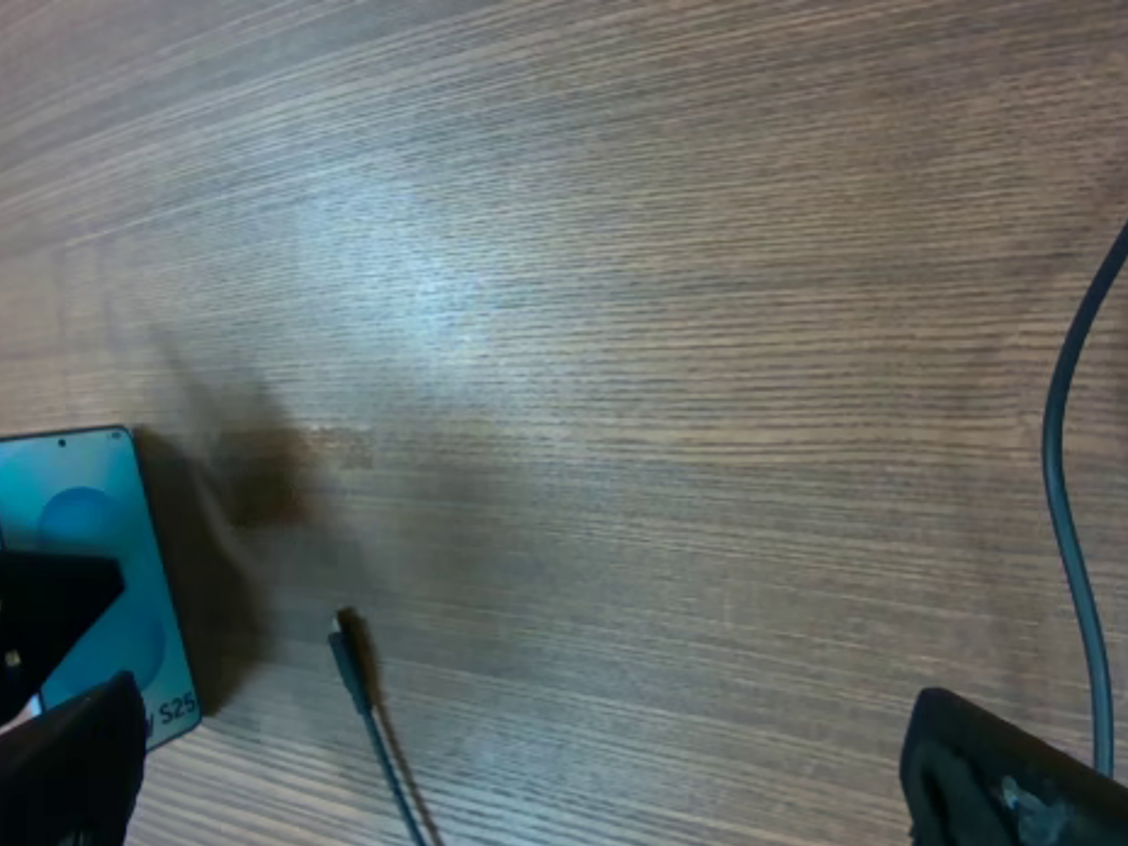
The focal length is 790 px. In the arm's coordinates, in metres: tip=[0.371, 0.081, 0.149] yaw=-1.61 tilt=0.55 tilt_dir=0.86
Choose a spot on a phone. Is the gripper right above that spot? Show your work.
Phone: at (59, 477)
Going straight down, the gripper lands at: (758, 505)
Offset right in the picture ≈ -0.283 m
Offset up in the picture ≈ -0.006 m (measured parallel to the ground, though from here the point appears above the landing spot)
Picture right, in the arm's axes = (cos(yaw), sin(yaw)) = (cos(-1.61), sin(-1.61)) = (-0.039, -0.999)
Picture up, in the arm's axes = (-sin(yaw), cos(yaw)) = (0.999, -0.039)
Move = offset right · picture right + offset up · picture up = -0.283 · (-0.039, -0.999) + (-0.006) · (0.999, -0.039) = (0.005, 0.283) m
Goal = tip + move = (0.371, 0.081) + (0.005, 0.283) = (0.376, 0.364) m
Distance to move = √(0.005² + 0.283²) = 0.283 m
Lined up (within 0.02 m)? 0.283 ≥ 0.02, so no
